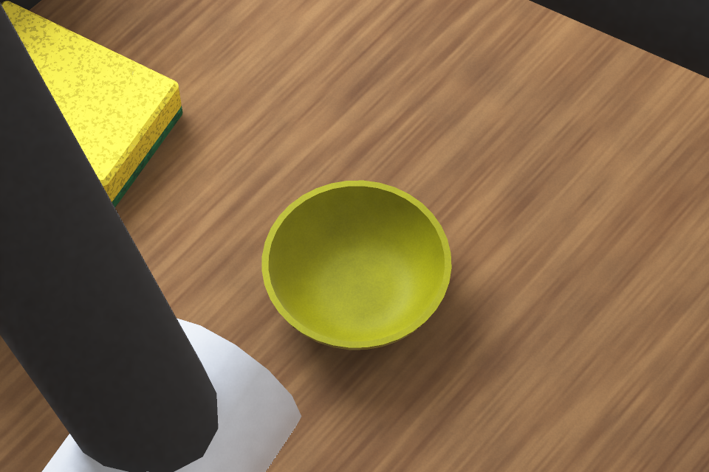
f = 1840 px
Q1. Tell me the distance between the spot at pixel (32, 23) and the bowl at (356, 265). [metres]
A1. 0.197

Q2. How far into the scene is the bowl at (356, 265), counting from the camera? [metres]
A2. 0.840

Q3. What's the range from the camera to the spot at pixel (94, 453)? [metres]
A3. 0.613

Q4. depth of the spot at pixel (435, 279) relative to the spot at pixel (284, 394), how much more
[metres]
A4. 0.175

Q5. How far away does the spot at pixel (187, 419) sit from the point where this was shot? [metres]
A5. 0.610

Q6. Between the spot at pixel (32, 23) and the spot at pixel (57, 375), which is at greater depth?
A6. spot at pixel (32, 23)

Q7. Camera-to-spot at pixel (42, 75) range? [metres]
A7. 0.865

